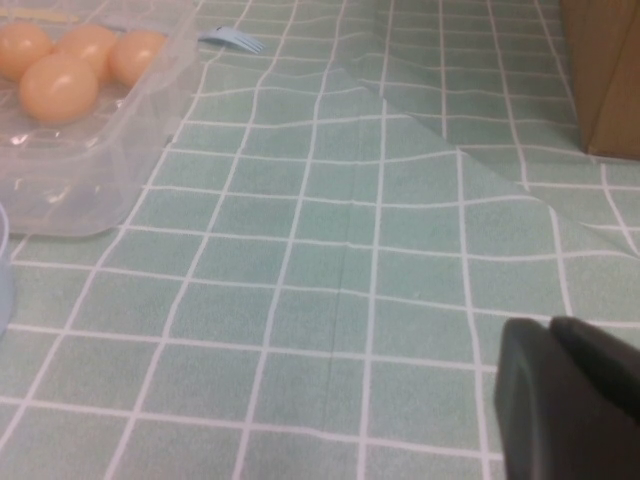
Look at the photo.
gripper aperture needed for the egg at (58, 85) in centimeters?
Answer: 5.0
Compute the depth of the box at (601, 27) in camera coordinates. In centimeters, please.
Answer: 39.3
